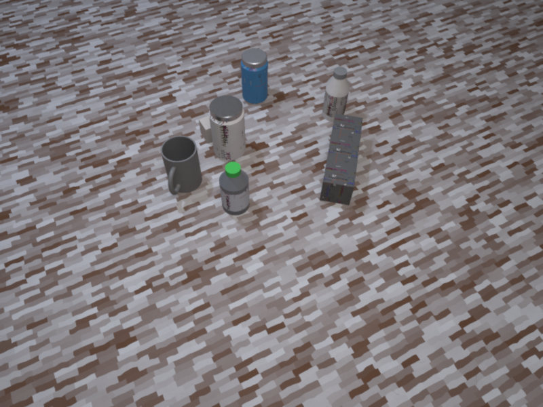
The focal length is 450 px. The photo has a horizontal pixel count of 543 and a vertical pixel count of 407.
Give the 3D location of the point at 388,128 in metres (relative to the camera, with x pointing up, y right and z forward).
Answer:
(0.184, 0.287, 1.104)

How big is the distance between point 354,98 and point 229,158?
381 mm

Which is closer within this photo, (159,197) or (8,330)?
(8,330)

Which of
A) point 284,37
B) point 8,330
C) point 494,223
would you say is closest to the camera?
point 8,330

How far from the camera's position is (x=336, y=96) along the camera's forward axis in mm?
1048

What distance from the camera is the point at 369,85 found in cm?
119.4

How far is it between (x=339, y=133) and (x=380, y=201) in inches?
6.90

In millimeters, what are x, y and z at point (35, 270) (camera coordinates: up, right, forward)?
(-129, -455, 869)

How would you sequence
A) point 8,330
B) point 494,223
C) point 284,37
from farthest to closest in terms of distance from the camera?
point 284,37 > point 494,223 > point 8,330

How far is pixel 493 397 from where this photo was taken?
0.749 meters

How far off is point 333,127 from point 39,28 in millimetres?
935

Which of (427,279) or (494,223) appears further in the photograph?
(494,223)

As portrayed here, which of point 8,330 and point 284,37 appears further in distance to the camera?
point 284,37

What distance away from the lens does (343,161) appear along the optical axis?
0.954 meters

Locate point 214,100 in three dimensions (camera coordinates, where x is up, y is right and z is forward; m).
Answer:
(0.217, -0.120, 0.951)

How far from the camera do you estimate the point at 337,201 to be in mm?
965

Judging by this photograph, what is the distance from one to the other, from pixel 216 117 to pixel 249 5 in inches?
25.51

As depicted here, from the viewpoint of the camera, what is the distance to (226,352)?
785 millimetres

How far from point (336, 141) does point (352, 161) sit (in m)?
0.064

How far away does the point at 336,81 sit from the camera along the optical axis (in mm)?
1029

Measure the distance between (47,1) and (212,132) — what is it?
84.6cm

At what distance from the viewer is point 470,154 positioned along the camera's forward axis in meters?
1.060

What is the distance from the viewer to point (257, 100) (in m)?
1.132
